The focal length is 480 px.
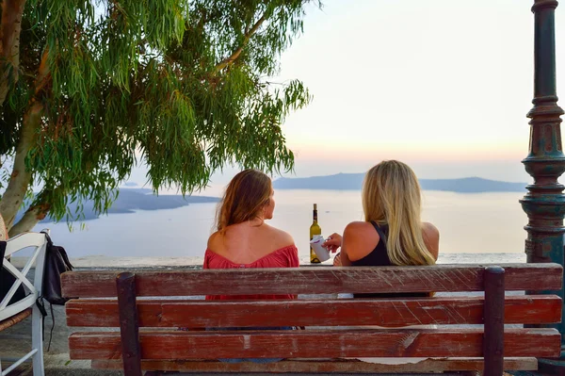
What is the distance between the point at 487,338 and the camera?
1867mm

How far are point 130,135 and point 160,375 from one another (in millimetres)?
3707

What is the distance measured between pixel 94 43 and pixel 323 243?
270 cm

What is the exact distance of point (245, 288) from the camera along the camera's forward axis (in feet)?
6.17

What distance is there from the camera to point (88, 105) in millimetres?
4645

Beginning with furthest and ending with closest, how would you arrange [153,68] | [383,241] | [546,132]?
[153,68]
[546,132]
[383,241]

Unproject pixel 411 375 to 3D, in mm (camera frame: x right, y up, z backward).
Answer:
(551, -798, -2045)

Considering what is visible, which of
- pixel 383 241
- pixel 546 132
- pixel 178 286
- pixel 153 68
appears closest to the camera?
pixel 178 286

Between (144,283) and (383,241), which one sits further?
(383,241)

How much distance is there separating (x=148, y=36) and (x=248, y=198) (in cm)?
211

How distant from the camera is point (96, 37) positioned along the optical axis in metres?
4.04

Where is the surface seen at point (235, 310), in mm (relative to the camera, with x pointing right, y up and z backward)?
(-184, -484, -1899)

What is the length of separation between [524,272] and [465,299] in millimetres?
243

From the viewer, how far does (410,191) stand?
2.29 metres

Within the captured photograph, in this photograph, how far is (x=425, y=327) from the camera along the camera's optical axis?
7.26ft

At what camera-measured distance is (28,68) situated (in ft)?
17.3

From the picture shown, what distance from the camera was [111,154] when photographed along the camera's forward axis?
5375 millimetres

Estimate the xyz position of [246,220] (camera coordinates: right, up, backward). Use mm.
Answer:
(-181, -165, -2402)

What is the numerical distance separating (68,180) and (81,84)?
4.71ft

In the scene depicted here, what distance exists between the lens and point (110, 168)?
555 cm

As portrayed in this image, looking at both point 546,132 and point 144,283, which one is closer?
point 144,283

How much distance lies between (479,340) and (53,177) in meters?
5.04

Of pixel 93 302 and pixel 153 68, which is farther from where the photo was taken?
pixel 153 68
